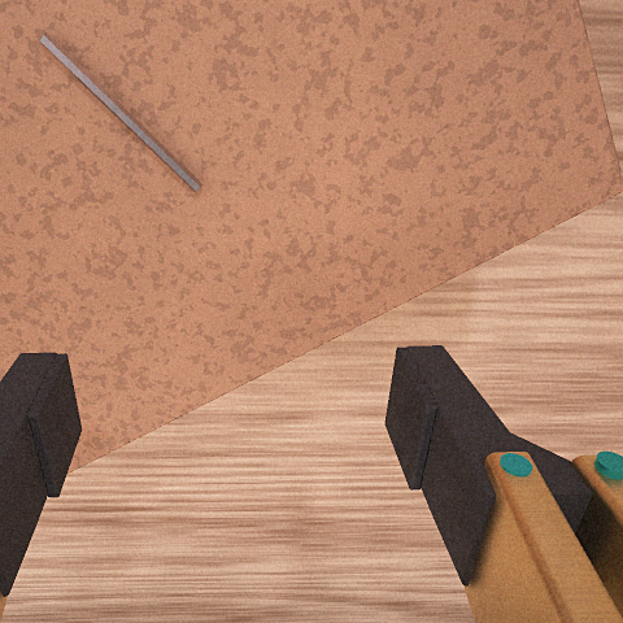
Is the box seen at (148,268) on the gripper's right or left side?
left
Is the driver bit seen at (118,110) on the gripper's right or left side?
left
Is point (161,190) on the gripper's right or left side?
left
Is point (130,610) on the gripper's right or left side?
left
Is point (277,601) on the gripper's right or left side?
right
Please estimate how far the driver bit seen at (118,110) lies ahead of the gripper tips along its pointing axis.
about 4.0 cm
